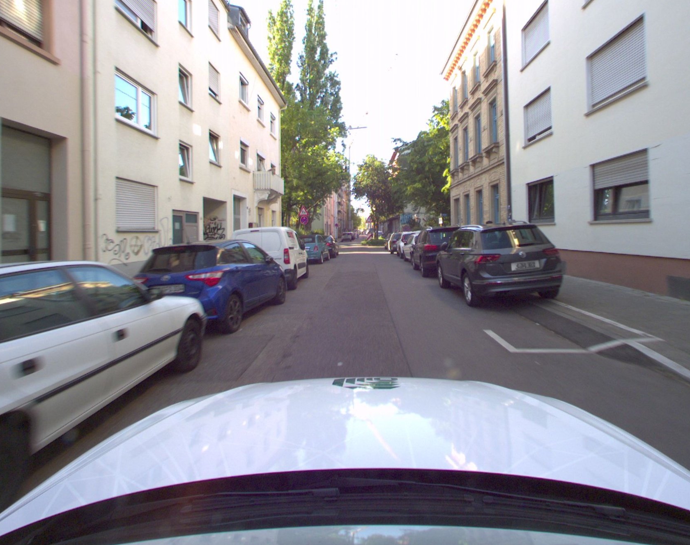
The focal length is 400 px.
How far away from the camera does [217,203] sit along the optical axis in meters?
18.2

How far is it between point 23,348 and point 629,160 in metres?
10.3

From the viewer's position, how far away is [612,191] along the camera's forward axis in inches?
354

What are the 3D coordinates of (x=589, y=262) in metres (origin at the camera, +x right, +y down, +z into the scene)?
(6.31, -0.27, 10.00)

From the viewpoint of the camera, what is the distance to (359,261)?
20.9m

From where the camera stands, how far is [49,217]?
842 centimetres

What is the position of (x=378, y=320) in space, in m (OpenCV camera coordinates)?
(0.62, 0.82, 7.25)

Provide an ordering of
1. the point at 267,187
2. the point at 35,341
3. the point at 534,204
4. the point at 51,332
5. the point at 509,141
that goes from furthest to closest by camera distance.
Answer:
the point at 267,187 > the point at 509,141 > the point at 534,204 > the point at 51,332 > the point at 35,341

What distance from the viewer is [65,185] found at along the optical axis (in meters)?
8.38

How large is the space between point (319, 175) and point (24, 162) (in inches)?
1109

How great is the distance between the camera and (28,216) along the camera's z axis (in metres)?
7.87

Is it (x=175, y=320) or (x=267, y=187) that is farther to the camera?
(x=267, y=187)

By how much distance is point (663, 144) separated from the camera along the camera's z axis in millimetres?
7108

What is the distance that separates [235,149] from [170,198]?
7.34m

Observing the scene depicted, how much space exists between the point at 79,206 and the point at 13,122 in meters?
2.06

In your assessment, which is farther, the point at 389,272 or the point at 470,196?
the point at 470,196

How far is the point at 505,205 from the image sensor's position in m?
15.6

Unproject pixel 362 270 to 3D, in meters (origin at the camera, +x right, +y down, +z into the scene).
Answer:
(0.74, -0.10, 15.61)

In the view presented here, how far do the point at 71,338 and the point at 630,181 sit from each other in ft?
32.8

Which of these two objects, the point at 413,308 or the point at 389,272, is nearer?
the point at 413,308

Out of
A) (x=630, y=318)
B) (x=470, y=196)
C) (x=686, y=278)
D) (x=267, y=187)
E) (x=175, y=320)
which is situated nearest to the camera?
(x=175, y=320)

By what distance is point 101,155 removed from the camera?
366 inches

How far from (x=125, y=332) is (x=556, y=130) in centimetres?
1199
